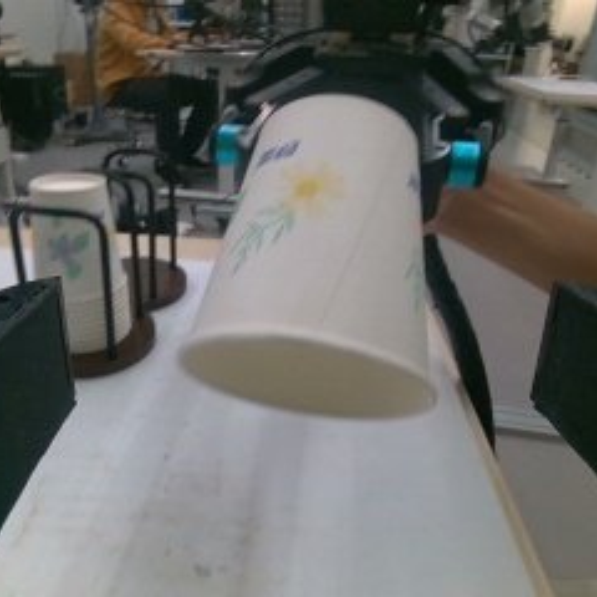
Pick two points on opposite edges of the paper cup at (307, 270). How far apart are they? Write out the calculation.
Physical size ≈ 9.3 cm
Edges: (307, 98), (307, 411)
Size in pixels = 411 - 98 = 313 px
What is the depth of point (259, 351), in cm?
12.4
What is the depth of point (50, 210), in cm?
35.1
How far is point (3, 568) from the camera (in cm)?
26.3
